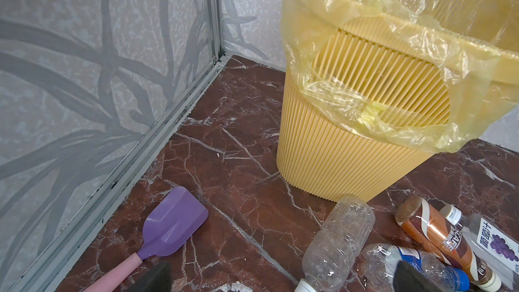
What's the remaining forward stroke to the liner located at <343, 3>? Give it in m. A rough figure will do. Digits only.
0.12
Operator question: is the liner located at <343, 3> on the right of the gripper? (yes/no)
yes
